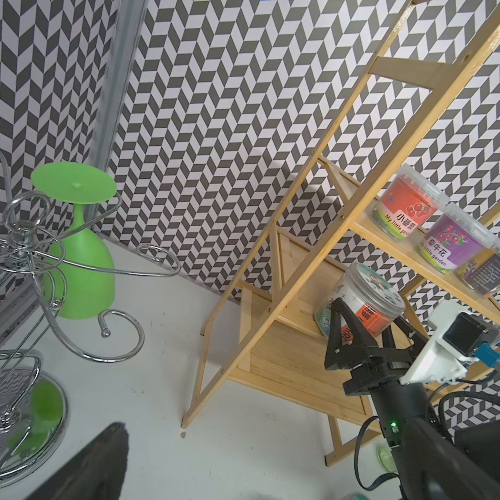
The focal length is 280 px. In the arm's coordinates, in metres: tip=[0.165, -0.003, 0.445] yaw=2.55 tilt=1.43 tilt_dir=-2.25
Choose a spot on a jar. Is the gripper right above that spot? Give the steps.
Jar: at (364, 303)
Going straight down, the gripper lands: below the picture
Offset right in the picture ≈ 0.193 m
Offset up in the picture ≈ 0.211 m
Picture right, in the arm's axes = (cos(yaw), sin(yaw)) = (cos(2.55), sin(2.55)) = (-0.830, 0.558)
Picture up, in the arm's axes = (-sin(yaw), cos(yaw)) = (-0.558, -0.830)
Move = offset right × picture right + offset up × picture up = 0.193 × (-0.830, 0.558) + 0.211 × (-0.558, -0.830) = (-0.278, -0.067) m
New position = tip + move = (0.165, -0.003) + (-0.278, -0.067) = (-0.113, -0.070) m
Distance to move = √((-0.278)² + (-0.067)²) = 0.286 m
Lined up (within 0.02 m)? 0.286 ≥ 0.02, so no
